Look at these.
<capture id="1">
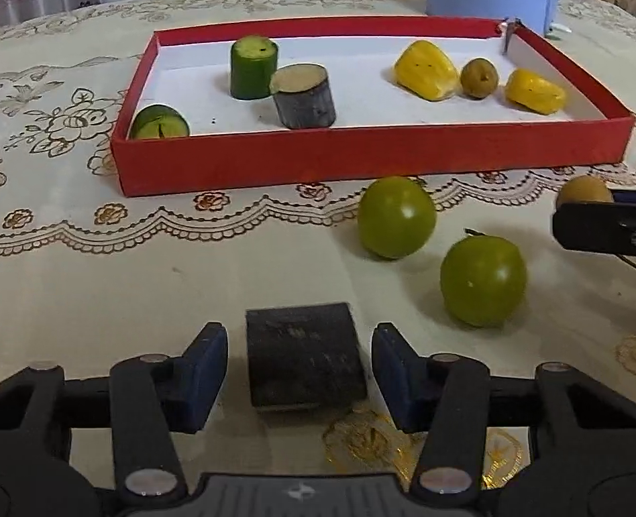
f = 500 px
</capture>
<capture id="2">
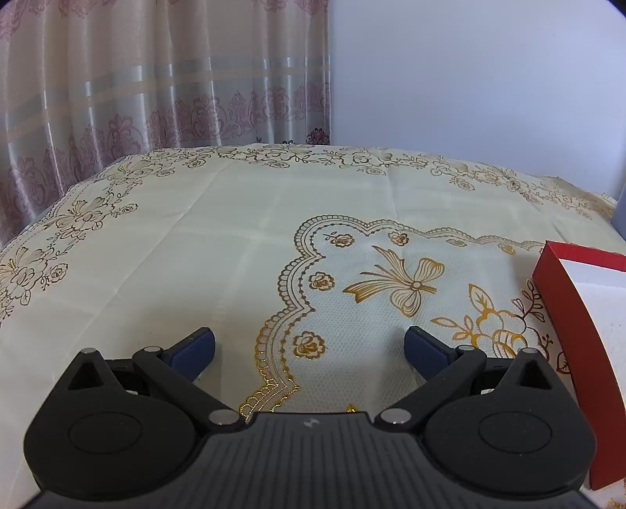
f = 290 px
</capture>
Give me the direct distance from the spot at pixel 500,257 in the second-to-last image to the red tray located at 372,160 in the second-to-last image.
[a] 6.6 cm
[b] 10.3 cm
b
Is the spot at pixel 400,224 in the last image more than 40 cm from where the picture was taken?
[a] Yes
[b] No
b
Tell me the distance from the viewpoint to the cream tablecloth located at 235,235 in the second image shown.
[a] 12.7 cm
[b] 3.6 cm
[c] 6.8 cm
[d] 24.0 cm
d
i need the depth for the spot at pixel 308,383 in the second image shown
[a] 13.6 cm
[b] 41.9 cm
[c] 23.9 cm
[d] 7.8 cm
a
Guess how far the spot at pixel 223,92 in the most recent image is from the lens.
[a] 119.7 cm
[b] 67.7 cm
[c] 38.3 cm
b
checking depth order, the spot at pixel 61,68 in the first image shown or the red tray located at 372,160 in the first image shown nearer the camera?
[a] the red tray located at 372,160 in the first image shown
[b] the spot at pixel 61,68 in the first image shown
a
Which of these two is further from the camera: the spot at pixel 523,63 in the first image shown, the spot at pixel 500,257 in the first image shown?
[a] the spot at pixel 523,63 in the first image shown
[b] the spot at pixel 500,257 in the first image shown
a
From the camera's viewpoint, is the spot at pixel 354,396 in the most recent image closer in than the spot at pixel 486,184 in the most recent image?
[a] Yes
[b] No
a
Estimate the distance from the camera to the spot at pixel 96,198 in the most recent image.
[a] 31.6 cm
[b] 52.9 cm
a
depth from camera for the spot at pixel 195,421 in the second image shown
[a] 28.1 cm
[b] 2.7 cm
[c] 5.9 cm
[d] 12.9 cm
c
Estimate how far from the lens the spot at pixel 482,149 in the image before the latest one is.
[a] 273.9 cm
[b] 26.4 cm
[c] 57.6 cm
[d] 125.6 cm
b
